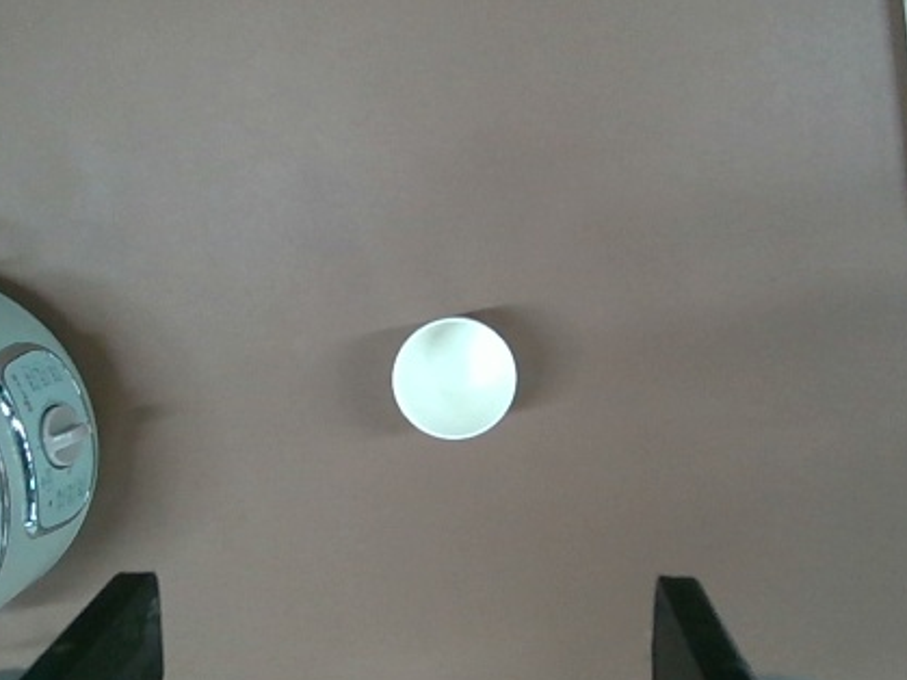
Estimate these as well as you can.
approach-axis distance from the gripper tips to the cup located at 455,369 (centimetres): 40.3
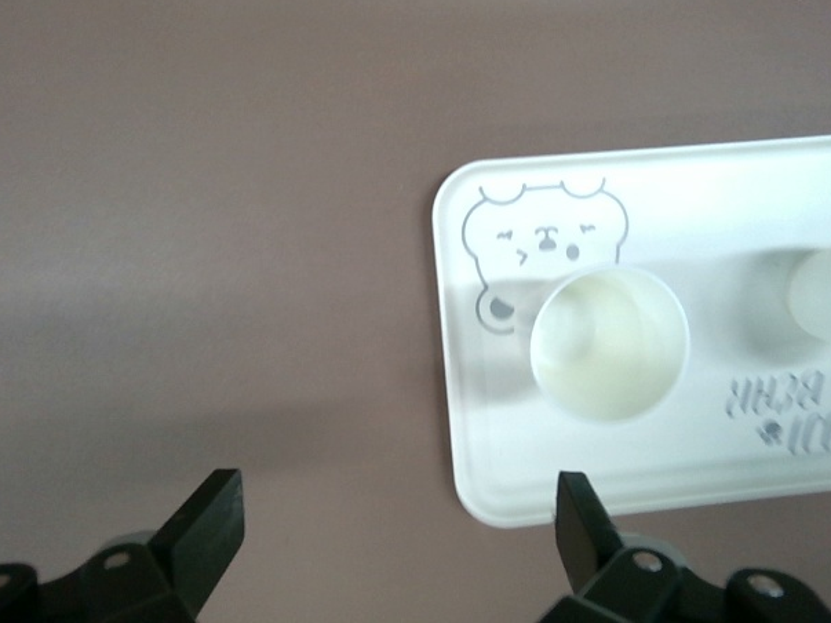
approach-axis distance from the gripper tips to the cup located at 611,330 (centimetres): 17.2
